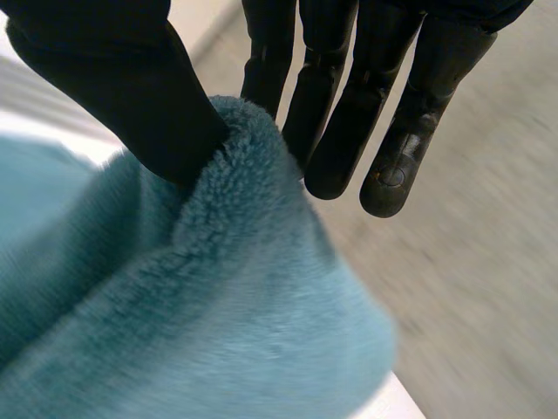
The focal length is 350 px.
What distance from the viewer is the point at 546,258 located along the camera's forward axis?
50.0 cm

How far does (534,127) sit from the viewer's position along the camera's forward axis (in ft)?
1.72

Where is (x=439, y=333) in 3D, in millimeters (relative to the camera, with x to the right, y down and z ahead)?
(267, 207, 555)

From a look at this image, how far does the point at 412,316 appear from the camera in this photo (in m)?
0.58

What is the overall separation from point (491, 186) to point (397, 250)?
0.18 metres

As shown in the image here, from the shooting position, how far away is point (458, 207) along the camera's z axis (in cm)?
56.1

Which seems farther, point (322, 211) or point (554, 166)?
point (322, 211)

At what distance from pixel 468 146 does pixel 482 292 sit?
23.6 centimetres

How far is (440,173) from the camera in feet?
1.90

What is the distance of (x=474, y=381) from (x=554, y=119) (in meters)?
0.42

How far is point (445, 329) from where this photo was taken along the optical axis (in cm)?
55.2

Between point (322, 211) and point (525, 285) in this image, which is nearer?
point (525, 285)

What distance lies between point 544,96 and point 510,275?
278mm

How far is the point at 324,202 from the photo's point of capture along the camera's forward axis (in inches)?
26.49

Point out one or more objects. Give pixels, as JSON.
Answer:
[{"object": "towel", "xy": [219, 332]}]

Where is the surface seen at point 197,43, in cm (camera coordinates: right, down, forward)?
(-19.1, -39.7, 83.2)

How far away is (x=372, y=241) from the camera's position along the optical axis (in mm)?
620
